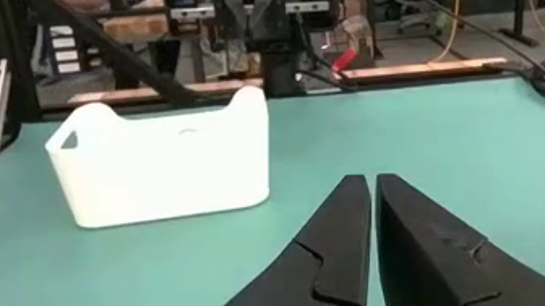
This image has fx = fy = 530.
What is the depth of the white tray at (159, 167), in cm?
44.5
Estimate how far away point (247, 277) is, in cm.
39.2
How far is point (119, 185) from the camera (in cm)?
45.4
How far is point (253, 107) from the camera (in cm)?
56.2
